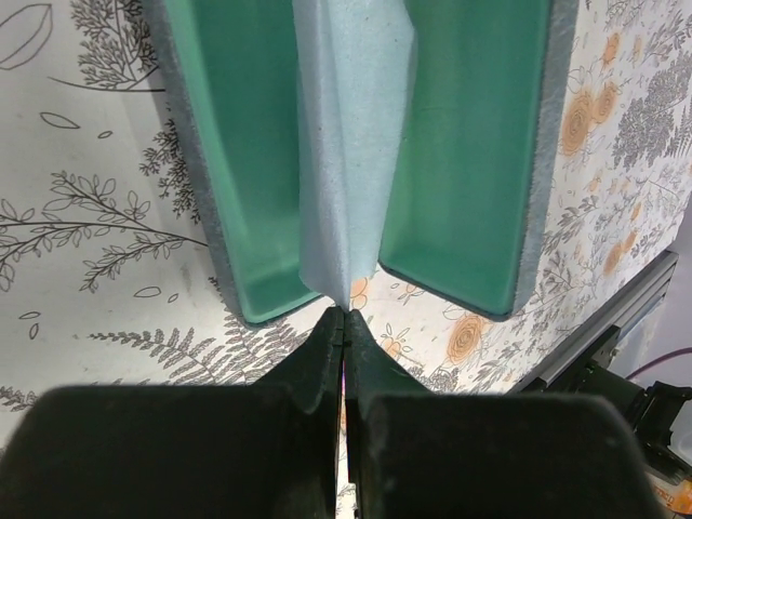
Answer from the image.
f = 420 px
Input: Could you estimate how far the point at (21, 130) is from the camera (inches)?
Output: 4.3 in
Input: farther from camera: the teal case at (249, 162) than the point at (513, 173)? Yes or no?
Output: Yes
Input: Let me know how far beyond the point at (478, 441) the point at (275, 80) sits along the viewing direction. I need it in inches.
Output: 4.3 in
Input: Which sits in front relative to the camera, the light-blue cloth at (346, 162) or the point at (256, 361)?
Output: The light-blue cloth at (346, 162)
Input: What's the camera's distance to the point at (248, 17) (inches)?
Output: 5.1 in
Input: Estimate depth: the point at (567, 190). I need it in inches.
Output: 12.9 in
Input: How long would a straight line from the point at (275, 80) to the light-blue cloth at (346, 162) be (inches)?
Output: 1.6 in
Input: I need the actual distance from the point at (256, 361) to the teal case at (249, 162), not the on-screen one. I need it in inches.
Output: 3.5 in
